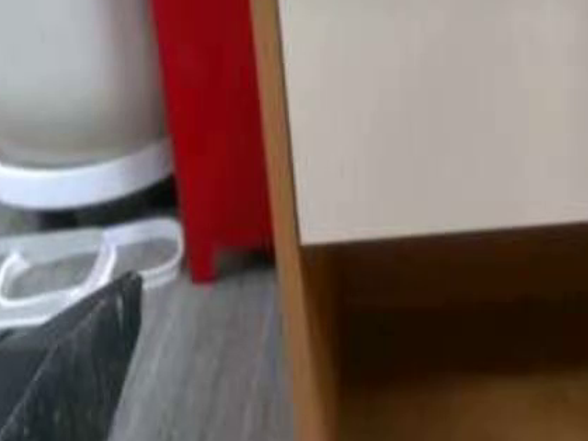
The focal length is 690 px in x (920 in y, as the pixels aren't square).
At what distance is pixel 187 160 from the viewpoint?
904mm

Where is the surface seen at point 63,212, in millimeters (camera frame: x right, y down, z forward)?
(-353, -6, 1107)

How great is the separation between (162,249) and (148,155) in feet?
0.388

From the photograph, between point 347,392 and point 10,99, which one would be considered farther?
point 10,99

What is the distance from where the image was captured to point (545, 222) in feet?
1.132

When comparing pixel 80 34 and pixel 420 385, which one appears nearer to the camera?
pixel 420 385

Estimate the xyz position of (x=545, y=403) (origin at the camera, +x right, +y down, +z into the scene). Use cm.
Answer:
(21.9, 11.9, 57.2)

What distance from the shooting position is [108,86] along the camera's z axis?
0.995m

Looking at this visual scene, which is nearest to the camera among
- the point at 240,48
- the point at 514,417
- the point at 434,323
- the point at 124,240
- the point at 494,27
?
the point at 494,27

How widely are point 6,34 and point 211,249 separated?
34.0cm

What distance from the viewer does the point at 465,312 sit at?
696mm

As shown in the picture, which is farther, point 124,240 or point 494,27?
point 124,240

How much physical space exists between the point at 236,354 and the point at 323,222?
478 mm

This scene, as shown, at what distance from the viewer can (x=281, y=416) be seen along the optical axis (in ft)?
2.355

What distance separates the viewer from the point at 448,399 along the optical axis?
59.1 centimetres

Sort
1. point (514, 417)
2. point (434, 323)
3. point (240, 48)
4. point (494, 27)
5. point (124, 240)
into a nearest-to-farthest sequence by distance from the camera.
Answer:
1. point (494, 27)
2. point (514, 417)
3. point (434, 323)
4. point (240, 48)
5. point (124, 240)

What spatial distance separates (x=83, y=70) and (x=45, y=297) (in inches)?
9.26

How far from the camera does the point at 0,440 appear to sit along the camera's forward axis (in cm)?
8.4

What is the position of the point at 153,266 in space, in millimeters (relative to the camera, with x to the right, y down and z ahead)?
(-192, 50, 981)

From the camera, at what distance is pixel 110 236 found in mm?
1052

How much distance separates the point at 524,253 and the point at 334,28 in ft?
1.460

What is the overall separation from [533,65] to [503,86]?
16mm

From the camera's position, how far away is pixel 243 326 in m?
0.856
